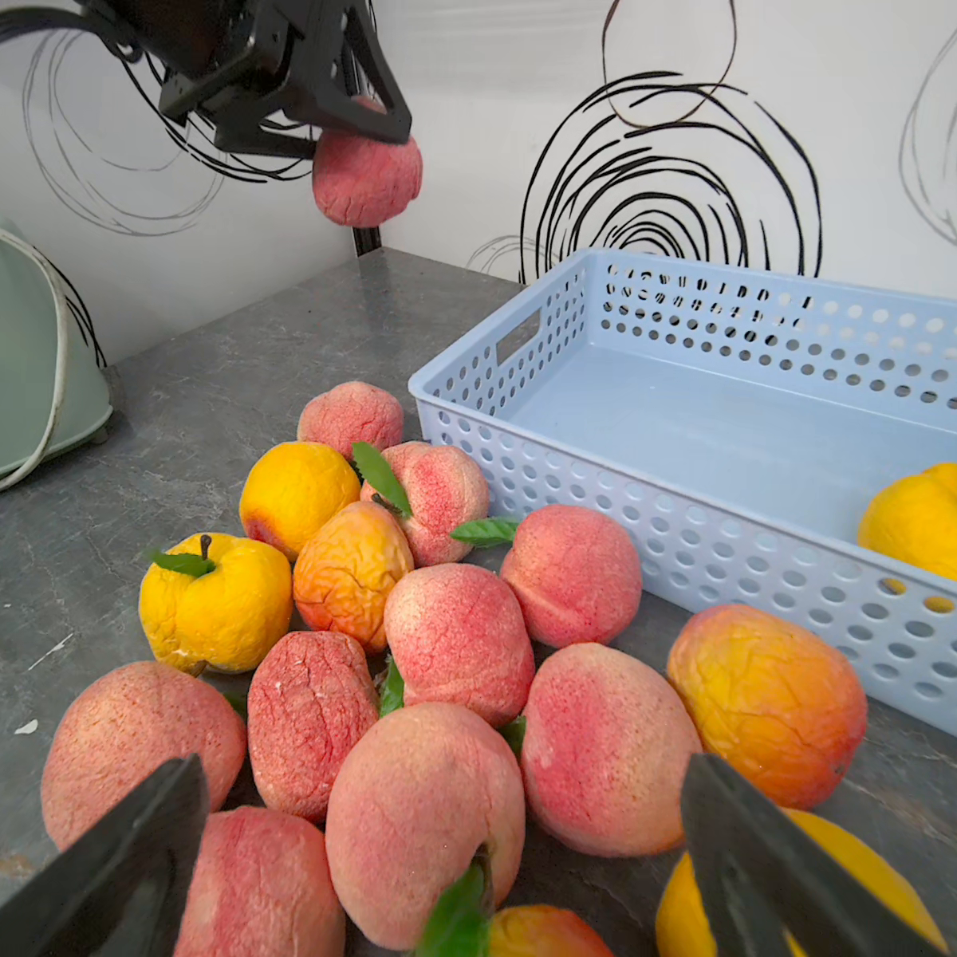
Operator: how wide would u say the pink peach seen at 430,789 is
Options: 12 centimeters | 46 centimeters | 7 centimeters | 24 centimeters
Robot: 7 centimeters
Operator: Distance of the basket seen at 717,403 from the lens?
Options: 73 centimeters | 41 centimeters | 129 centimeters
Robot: 41 centimeters
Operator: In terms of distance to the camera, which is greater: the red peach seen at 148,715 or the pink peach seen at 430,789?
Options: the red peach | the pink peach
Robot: the red peach
